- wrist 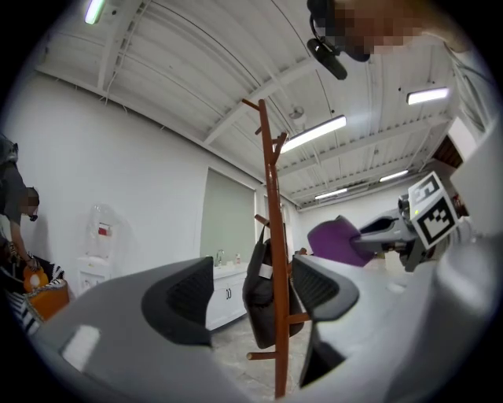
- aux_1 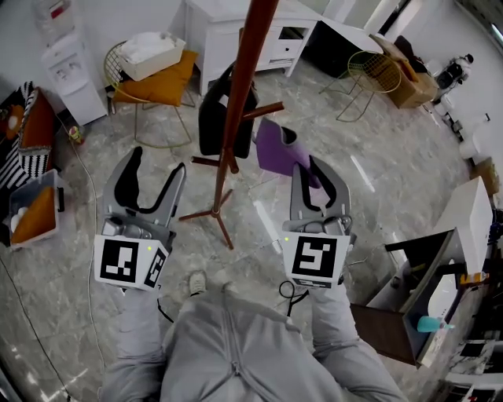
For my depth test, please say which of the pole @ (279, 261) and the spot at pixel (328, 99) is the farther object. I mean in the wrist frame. the spot at pixel (328, 99)
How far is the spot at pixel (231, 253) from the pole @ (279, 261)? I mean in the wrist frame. 1.90 meters
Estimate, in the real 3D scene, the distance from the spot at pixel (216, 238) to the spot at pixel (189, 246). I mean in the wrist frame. 0.46 meters
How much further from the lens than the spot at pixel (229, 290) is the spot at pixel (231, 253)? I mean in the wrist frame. 0.78 meters
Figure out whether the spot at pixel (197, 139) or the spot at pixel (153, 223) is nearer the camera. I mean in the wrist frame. the spot at pixel (153, 223)
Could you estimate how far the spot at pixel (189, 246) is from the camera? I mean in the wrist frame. 1.38 meters
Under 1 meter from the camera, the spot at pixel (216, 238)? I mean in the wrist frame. no
